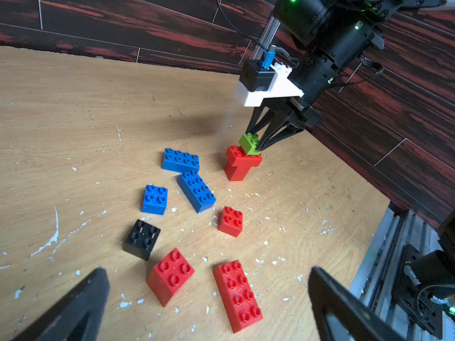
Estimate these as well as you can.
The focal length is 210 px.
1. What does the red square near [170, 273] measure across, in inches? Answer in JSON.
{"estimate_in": 1.3}
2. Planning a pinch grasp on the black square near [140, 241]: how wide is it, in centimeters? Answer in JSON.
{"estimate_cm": 3.1}
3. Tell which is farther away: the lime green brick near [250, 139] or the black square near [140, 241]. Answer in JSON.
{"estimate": "lime green brick"}
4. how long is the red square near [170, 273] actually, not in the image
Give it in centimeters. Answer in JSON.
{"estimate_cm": 4.6}
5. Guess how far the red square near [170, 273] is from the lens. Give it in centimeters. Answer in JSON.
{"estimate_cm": 20.5}
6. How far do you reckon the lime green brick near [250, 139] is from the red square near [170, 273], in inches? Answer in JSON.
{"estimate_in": 8.9}
